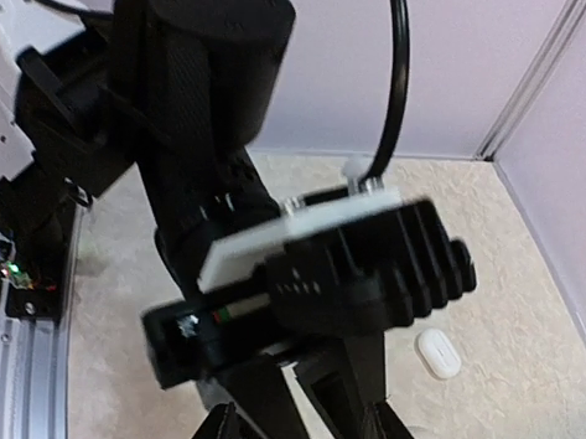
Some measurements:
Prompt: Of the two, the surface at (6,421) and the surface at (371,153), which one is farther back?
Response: The surface at (371,153)

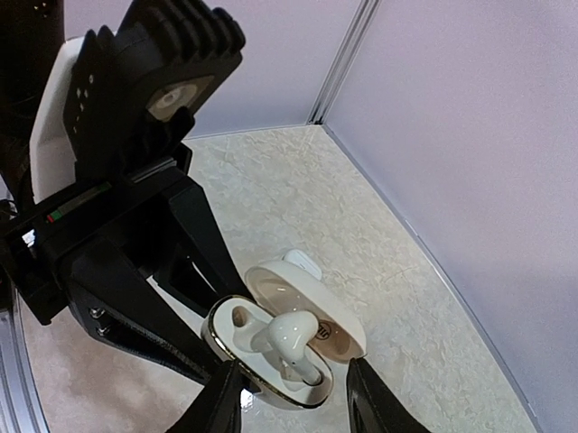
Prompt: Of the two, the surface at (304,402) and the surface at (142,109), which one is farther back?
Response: The surface at (304,402)

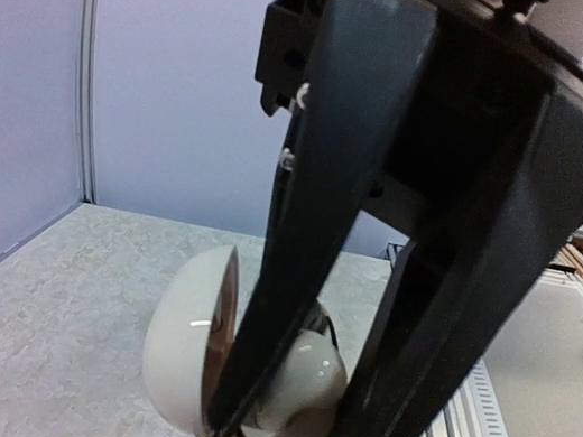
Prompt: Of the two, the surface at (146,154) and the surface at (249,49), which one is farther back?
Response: The surface at (146,154)

